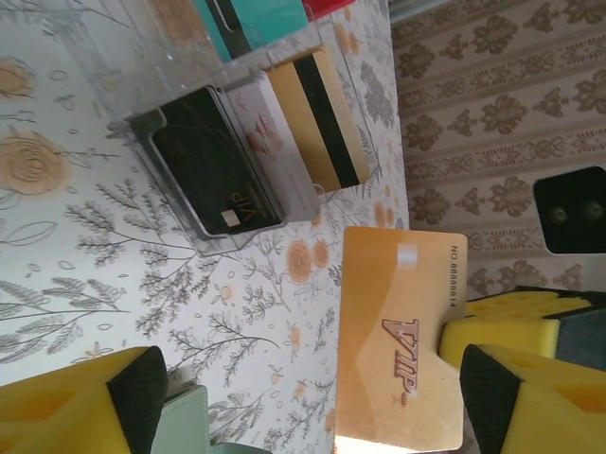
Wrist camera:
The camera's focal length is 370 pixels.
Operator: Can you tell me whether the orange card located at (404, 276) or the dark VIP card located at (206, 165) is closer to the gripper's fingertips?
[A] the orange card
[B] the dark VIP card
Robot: [A] the orange card
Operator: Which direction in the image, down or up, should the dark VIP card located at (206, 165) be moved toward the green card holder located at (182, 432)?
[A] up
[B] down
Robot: [B] down
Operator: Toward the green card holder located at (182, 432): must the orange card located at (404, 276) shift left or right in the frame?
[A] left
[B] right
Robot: [A] left
